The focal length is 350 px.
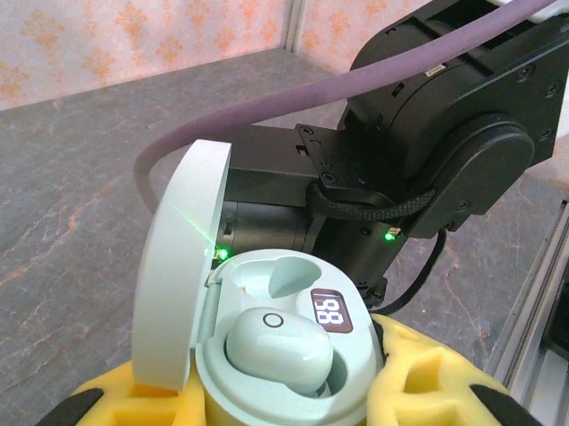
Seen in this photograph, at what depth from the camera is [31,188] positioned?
1.391 ft

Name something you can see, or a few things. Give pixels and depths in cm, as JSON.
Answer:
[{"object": "small lit display", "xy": [328, 311], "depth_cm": 8.3}, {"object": "seated earbud", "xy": [278, 349], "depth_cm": 6.4}, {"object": "mint charging case", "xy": [268, 412], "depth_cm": 5.8}, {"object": "empty socket", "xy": [287, 272], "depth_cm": 10.4}]

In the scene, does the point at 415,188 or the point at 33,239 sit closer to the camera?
the point at 415,188

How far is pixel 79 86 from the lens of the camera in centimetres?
60.4

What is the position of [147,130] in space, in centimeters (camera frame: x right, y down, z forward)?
(-21.5, -13.0, 55.0)

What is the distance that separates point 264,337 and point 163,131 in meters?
0.55

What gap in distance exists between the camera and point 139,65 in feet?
2.19

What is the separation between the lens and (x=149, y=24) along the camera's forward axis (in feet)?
2.09

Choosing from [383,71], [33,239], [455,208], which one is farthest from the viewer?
[33,239]

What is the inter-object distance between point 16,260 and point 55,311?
7.9cm

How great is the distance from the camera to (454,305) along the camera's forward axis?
16.01 inches

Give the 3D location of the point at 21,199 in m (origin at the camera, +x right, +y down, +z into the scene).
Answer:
(-0.310, -0.016, 0.410)

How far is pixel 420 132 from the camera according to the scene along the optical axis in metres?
0.13

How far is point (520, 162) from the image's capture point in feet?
0.44

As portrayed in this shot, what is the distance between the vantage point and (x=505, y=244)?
1.639 feet

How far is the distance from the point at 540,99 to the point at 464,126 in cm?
3.0

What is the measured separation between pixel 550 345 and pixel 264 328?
45.3 centimetres

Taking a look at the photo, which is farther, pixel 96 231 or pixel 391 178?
pixel 96 231
